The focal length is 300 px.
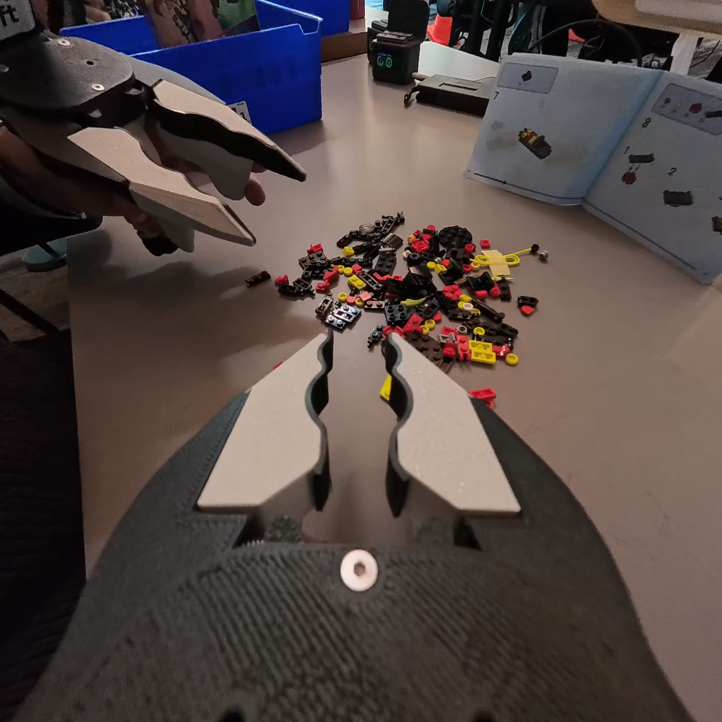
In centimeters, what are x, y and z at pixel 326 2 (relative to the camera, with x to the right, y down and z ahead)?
(-6.8, -70.5, 59.6)

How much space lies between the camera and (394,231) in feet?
0.999

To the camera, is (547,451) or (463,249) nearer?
(547,451)

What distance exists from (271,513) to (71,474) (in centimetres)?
18.7

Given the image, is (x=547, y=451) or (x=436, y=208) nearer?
(x=547, y=451)

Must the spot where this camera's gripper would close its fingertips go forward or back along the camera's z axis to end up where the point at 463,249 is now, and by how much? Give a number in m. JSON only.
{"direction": "forward", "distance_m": 0.126}

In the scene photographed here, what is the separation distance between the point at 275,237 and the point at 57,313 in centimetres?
140.6

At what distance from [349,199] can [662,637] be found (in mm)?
394

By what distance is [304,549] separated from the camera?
0.052 meters

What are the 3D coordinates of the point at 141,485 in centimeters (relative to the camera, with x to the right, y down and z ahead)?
(-12.8, 7.3, 17.7)

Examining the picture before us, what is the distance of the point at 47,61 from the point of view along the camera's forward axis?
0.552 feet

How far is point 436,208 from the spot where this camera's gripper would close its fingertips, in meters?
0.239

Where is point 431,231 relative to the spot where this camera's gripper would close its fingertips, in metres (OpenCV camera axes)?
(0.069, -0.111, 0.141)

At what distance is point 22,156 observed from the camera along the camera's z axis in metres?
0.204

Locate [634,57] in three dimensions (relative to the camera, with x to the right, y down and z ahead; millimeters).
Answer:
(1164, -1293, 1290)

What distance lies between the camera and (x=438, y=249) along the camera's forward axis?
0.926 ft

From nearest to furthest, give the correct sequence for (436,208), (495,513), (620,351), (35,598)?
(495,513)
(35,598)
(620,351)
(436,208)

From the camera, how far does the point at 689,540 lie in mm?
153

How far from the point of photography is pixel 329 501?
6.65 inches

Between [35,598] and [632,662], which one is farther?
[35,598]

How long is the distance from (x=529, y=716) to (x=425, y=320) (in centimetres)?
21.2

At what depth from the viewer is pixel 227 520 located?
0.200 feet

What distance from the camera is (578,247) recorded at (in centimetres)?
28.0

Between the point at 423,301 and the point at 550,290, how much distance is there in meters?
0.108

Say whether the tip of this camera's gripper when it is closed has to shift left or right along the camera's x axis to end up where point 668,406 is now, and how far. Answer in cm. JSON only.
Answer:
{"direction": "right", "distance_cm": 19.5}

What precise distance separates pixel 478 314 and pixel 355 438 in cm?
13.5

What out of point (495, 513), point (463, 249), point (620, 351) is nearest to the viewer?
point (495, 513)
